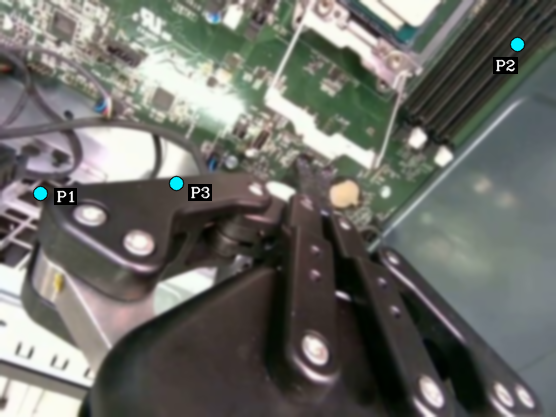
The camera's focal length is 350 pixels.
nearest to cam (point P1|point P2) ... point P2
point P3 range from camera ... 96 millimetres
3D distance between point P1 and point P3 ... 160 millimetres
